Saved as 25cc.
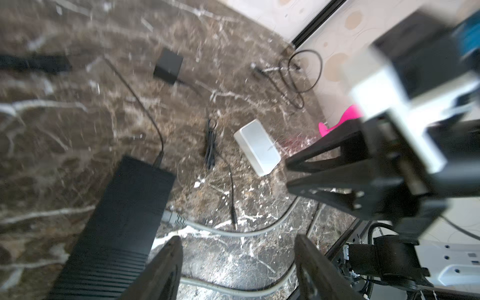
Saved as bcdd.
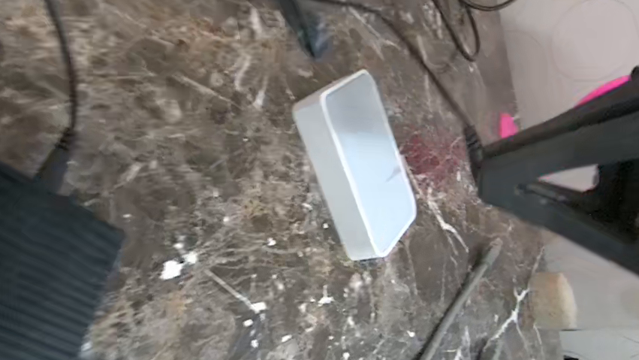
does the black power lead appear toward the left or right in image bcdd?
left
